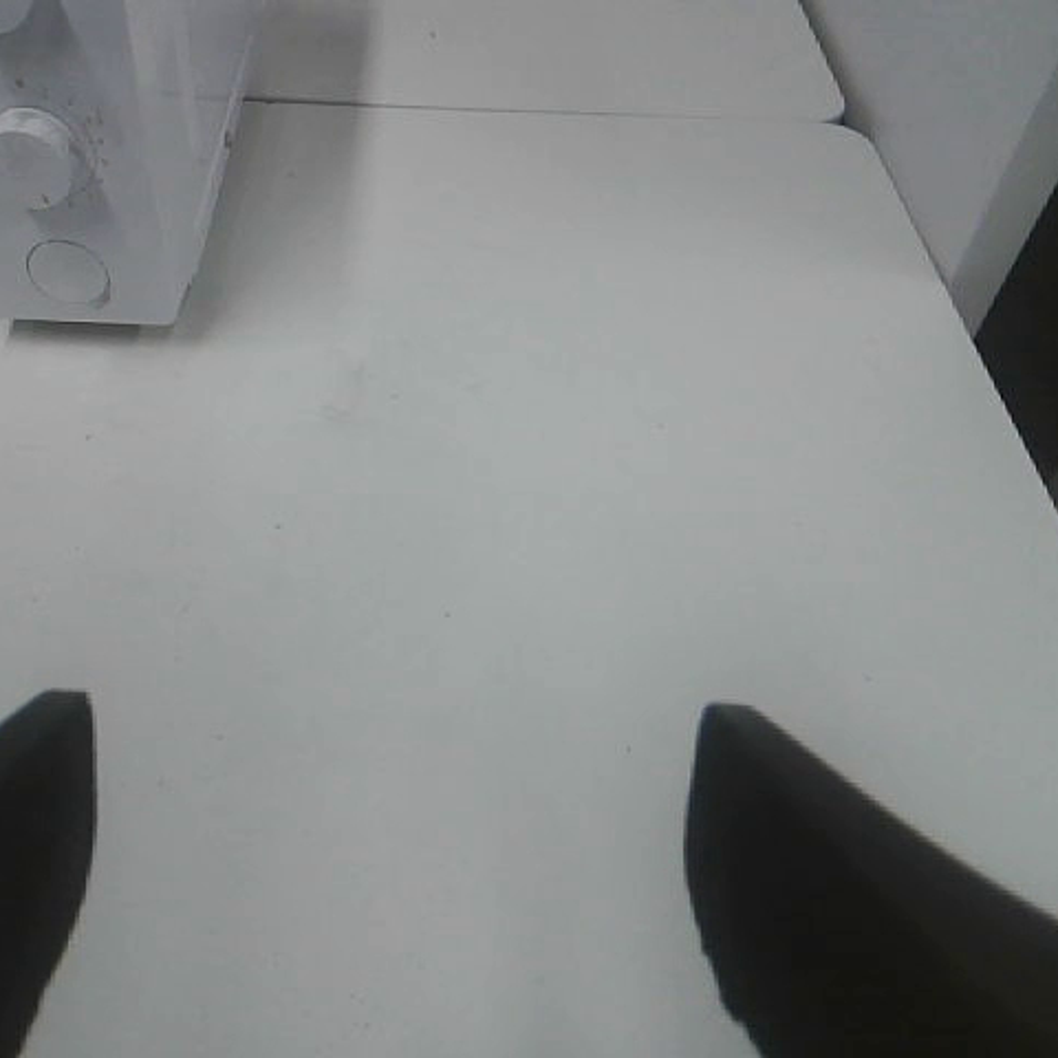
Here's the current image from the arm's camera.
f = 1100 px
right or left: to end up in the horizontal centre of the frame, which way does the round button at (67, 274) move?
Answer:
right
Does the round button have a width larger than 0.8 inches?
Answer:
yep
